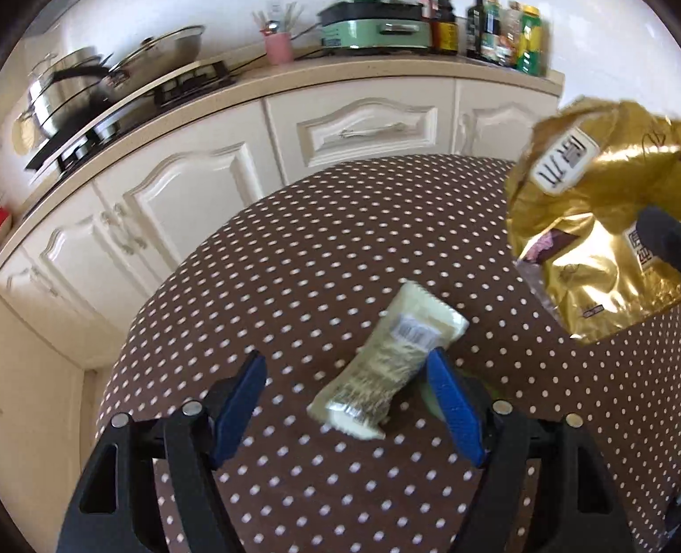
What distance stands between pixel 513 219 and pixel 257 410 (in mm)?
164

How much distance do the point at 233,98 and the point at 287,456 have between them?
514 millimetres

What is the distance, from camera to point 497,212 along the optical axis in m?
0.19

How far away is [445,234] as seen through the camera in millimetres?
180

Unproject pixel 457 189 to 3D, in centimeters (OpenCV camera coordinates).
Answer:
(10.3, -7.7, 21.5)

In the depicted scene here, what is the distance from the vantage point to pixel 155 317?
163mm

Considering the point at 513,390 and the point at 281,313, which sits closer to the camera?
the point at 513,390

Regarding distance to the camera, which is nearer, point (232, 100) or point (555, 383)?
point (555, 383)

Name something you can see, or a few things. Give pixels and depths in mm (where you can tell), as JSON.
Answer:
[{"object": "pale green wrapper", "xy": [388, 362], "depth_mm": 119}, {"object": "table", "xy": [321, 252], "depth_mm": 181}, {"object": "green leaf scrap", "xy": [432, 398]}]

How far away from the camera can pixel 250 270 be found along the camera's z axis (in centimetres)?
17.9

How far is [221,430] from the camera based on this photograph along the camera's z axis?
0.06 m

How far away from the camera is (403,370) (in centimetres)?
11.7

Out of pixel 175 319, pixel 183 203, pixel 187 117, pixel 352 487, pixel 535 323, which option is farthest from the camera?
pixel 183 203

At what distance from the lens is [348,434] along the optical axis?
0.11 metres

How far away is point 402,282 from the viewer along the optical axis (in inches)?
6.23

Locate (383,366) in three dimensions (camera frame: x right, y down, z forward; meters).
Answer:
(0.019, 0.041, 0.119)

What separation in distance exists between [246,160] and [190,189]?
13.6 cm

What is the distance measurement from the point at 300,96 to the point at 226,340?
457 mm
